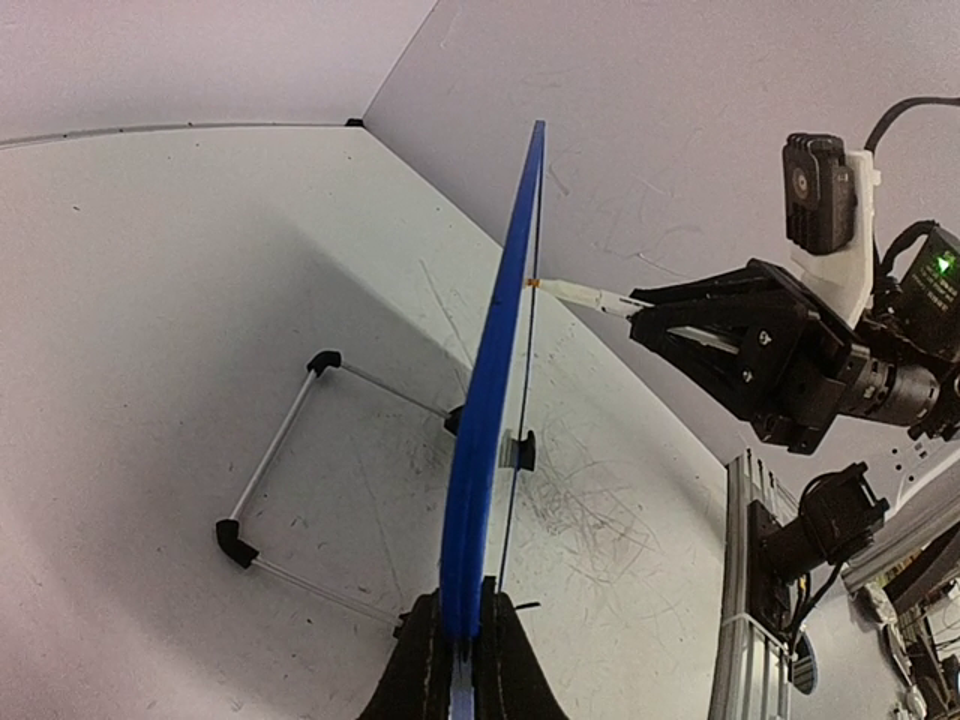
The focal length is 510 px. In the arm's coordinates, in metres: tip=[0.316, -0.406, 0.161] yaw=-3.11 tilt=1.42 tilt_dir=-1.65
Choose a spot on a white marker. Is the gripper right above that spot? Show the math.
White marker: at (605, 300)
Going straight down, the gripper lands at: (271, 714)
Gap right in the picture ≈ 0.066 m
Gap up in the picture ≈ 0.158 m
Picture right, in the arm's axes = (cos(yaw), sin(yaw)) = (cos(-3.11), sin(-3.11)) = (-1.000, -0.032)
Picture up, in the arm's axes = (-sin(yaw), cos(yaw)) = (0.032, -1.000)
Move = gap right * picture right + gap up * picture up = 0.066 * (-1.000, -0.032) + 0.158 * (0.032, -1.000) = (-0.061, -0.160) m
Goal = tip + move = (0.316, -0.406) + (-0.061, -0.160) = (0.255, -0.566) m
Distance to move = sqrt((-0.061)^2 + (-0.160)^2) = 0.171 m
Lined up (within 0.02 m)? 0.171 >= 0.02, so no
